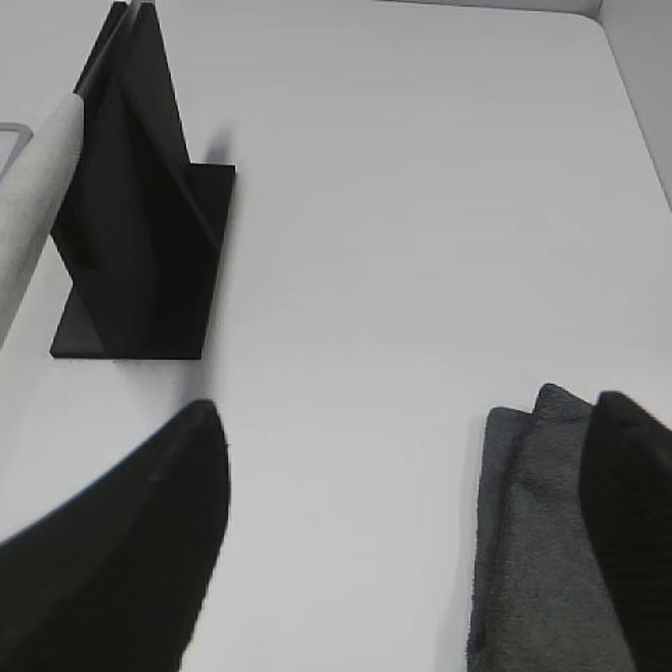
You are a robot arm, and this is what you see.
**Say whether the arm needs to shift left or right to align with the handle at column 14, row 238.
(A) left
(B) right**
A

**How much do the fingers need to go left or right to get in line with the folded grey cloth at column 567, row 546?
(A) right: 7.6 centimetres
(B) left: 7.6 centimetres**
A

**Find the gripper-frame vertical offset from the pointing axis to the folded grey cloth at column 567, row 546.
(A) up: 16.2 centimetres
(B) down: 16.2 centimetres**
B

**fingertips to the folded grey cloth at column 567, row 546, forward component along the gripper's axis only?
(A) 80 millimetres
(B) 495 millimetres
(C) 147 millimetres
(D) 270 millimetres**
C

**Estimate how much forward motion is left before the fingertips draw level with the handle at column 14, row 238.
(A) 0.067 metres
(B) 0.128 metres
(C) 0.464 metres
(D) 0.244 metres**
B

